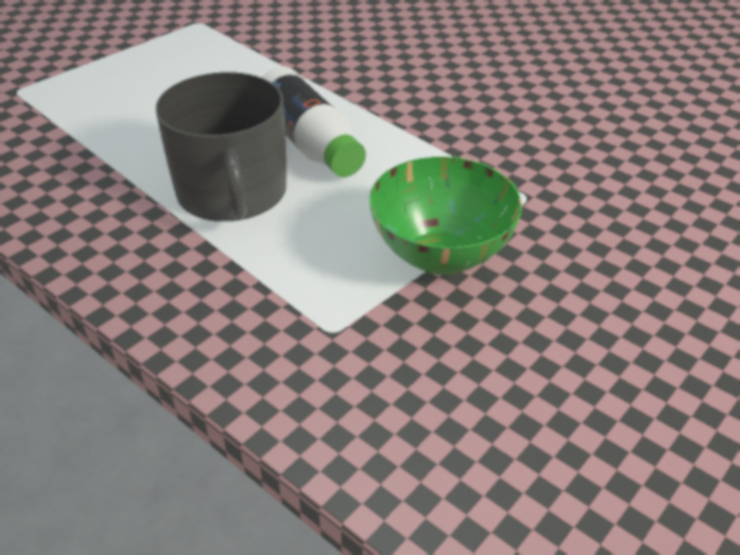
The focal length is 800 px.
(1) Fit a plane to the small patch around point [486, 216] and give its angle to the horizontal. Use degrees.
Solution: 54
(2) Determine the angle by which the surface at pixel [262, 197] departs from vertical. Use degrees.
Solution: 3
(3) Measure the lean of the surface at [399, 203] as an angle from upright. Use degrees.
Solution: 32
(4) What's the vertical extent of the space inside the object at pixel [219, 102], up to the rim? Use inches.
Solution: 2.8
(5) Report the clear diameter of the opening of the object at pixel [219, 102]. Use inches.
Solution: 3.4
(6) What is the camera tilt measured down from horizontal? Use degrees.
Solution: 42
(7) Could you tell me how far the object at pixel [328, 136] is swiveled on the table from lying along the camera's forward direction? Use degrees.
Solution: 31
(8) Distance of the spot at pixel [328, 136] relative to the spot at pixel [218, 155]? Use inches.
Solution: 3.8
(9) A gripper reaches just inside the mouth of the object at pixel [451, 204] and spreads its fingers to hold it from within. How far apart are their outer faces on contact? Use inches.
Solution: 3.8
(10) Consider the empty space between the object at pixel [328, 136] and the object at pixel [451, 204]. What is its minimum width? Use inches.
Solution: 2.3
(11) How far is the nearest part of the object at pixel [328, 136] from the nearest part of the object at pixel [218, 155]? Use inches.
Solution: 0.6
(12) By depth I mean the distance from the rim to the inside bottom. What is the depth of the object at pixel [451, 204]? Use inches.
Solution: 1.8
